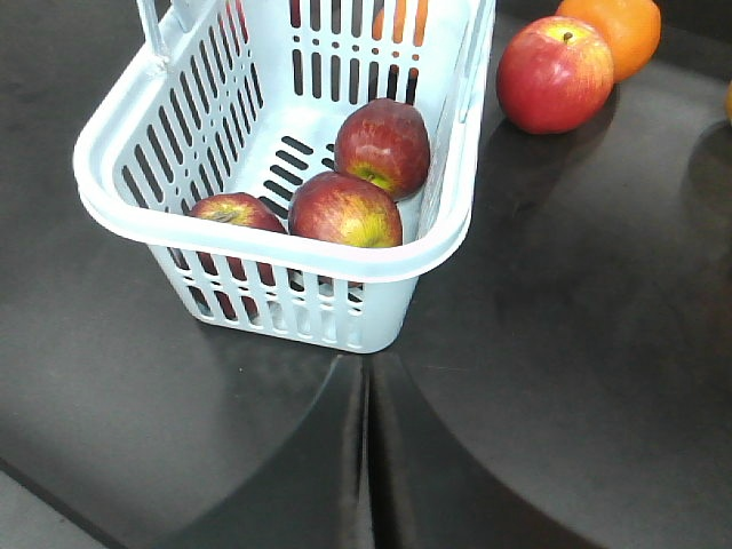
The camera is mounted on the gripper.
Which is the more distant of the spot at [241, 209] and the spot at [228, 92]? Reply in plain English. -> The spot at [228, 92] is deeper.
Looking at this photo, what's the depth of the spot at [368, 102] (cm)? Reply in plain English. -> The camera is 46.6 cm from the spot at [368, 102].
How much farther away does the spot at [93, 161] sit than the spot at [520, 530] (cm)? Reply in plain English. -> 22.3 cm farther.
